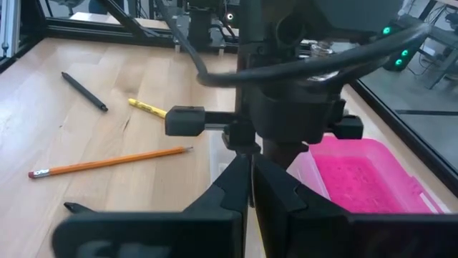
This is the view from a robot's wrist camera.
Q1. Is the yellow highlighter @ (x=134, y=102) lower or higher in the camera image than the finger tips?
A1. The yellow highlighter @ (x=134, y=102) is higher in the camera image.

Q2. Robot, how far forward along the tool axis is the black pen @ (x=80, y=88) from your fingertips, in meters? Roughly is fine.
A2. I'd say 0.29 m.

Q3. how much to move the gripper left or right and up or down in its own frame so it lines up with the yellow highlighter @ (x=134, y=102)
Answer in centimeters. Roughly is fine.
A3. In the end effector's frame, pointing the fingers straight at the yellow highlighter @ (x=134, y=102) calls for a shift of 17 cm left and 4 cm down.

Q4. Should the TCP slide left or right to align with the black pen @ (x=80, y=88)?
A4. Left for the black pen @ (x=80, y=88).

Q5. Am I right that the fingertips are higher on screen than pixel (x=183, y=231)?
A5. Yes.

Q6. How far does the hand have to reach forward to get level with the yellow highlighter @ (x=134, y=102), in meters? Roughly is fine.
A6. Estimated 0.28 m.

